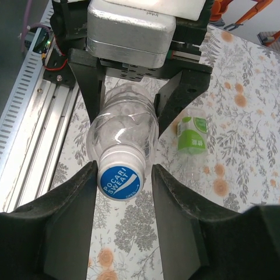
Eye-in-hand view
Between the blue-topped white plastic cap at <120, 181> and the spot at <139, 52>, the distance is 7.3 centimetres.
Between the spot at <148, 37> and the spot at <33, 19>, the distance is 55.0 centimetres.
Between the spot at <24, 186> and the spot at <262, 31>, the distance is 85.9 centimetres.
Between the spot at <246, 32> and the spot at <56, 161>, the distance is 75.7 centimetres.
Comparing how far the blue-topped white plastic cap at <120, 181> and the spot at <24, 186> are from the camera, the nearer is the blue-topped white plastic cap at <120, 181>.
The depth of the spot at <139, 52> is 11.7 centimetres.
